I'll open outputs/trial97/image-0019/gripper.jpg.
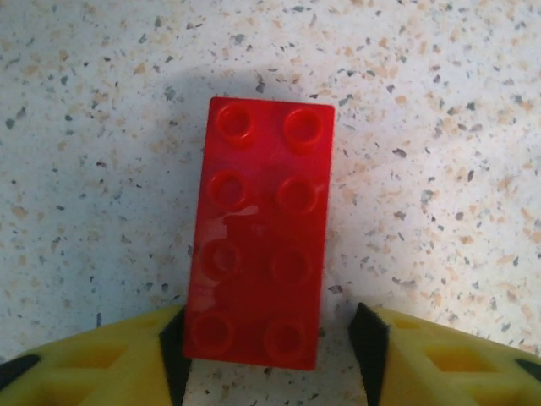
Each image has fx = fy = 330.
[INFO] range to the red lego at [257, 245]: 8 cm
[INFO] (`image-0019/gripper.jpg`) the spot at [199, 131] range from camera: 10 cm
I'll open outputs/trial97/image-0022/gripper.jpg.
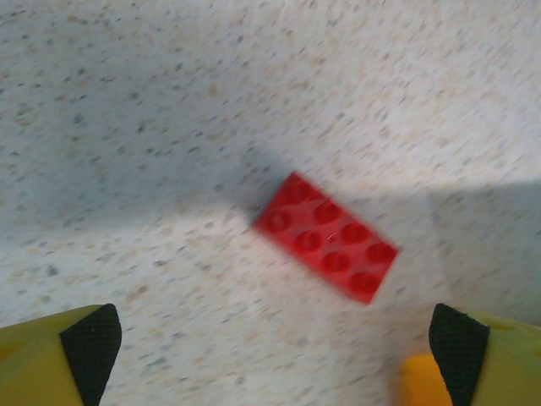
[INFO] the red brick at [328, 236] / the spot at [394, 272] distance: 5 cm
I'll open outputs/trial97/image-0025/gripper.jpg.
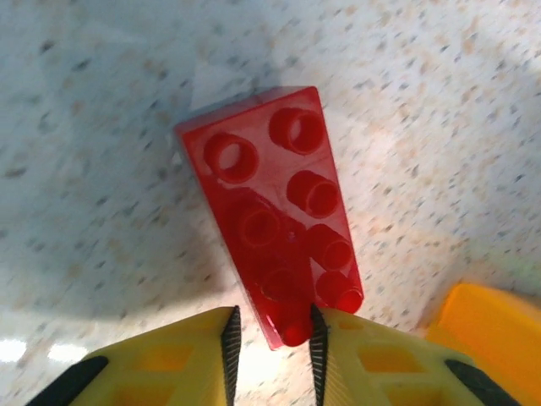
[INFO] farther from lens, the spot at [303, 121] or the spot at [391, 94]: The spot at [391, 94]
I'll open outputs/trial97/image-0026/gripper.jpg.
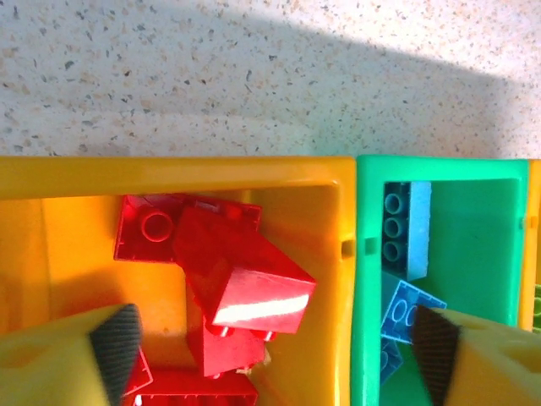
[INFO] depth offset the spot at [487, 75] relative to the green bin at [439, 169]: 14 cm
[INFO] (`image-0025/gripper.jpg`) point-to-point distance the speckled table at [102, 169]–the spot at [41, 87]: 2 cm
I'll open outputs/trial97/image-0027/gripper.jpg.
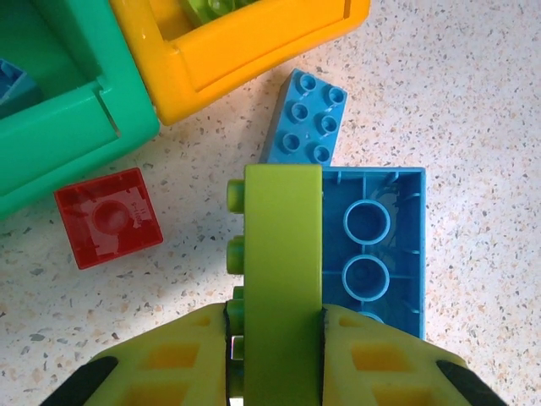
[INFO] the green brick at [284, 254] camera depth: 8 cm
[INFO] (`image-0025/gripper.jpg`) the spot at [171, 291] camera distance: 10 cm
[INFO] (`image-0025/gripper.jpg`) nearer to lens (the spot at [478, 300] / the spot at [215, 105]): The spot at [215, 105]
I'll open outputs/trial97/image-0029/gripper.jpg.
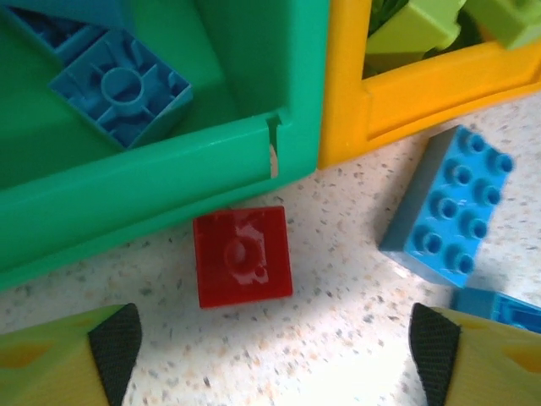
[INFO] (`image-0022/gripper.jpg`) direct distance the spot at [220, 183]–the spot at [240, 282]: 5 cm
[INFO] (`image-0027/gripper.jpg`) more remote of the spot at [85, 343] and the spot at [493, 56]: The spot at [493, 56]
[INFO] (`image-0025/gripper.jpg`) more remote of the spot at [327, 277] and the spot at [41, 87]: The spot at [327, 277]
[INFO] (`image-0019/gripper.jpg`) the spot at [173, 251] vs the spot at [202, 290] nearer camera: The spot at [202, 290]
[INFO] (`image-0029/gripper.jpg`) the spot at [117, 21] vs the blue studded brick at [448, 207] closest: The spot at [117, 21]
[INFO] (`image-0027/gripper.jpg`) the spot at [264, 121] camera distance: 18 cm
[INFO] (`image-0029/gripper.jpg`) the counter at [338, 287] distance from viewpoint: 14 cm
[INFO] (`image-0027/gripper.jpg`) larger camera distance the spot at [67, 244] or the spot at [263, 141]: The spot at [263, 141]
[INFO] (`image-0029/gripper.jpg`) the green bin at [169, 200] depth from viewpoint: 10 cm
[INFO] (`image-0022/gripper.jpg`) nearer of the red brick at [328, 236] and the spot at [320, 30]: The red brick at [328, 236]
